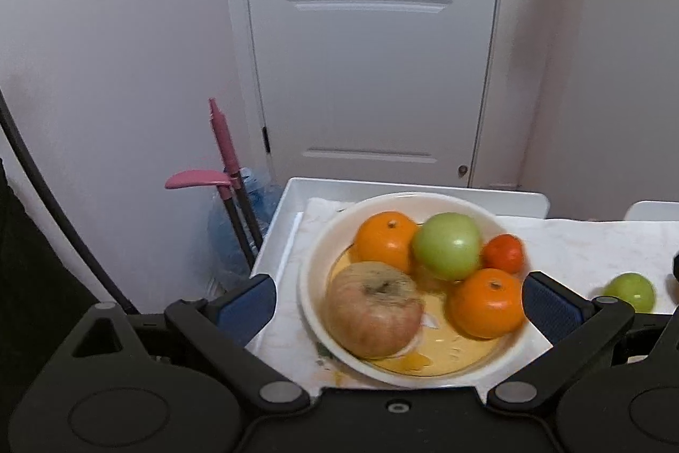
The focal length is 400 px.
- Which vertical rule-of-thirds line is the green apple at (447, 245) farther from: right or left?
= left
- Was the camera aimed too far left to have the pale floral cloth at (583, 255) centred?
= yes
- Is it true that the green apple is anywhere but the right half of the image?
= no
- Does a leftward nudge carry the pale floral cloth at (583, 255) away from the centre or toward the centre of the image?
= toward the centre
